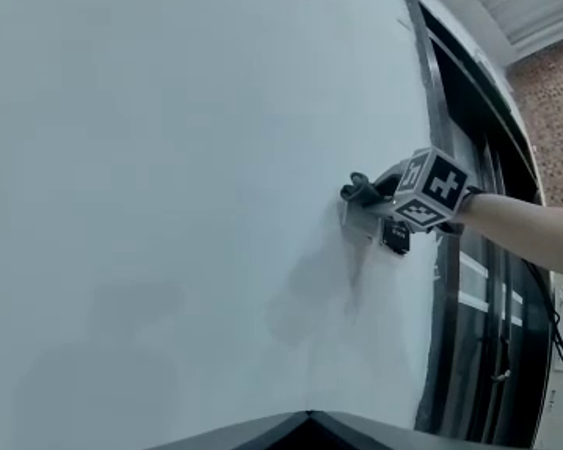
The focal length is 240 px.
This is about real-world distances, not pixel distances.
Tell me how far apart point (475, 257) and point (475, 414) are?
85.3cm

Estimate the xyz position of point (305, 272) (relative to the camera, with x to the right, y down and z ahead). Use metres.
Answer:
(0.036, 0.073, 0.364)

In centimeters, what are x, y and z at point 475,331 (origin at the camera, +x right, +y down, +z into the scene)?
(94.4, 47.3, 83.8)

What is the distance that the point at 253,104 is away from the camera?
1.388 ft

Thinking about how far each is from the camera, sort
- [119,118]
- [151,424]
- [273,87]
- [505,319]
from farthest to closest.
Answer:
[505,319] → [273,87] → [119,118] → [151,424]

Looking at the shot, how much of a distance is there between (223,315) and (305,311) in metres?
0.124

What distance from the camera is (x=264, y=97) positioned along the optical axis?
0.437 metres

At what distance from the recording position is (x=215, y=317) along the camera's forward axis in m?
0.294

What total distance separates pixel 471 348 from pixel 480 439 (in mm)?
557

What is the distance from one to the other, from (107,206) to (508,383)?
2.125 meters

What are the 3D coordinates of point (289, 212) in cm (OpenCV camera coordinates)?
(1.2, -2.0, 38.5)

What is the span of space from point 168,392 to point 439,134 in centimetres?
89.0

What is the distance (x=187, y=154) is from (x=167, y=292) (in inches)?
7.83

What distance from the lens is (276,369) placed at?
29.8 centimetres

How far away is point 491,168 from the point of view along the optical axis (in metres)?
1.195

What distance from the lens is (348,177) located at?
0.460 metres

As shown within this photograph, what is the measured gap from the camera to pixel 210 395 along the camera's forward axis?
0.255 meters

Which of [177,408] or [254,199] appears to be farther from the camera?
[254,199]

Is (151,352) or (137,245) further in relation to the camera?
(137,245)

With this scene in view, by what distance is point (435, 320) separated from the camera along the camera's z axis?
1.433 feet

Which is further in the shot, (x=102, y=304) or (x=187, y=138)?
(x=187, y=138)

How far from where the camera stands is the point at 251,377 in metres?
0.282

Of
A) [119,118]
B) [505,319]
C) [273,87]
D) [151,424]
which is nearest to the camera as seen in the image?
[151,424]
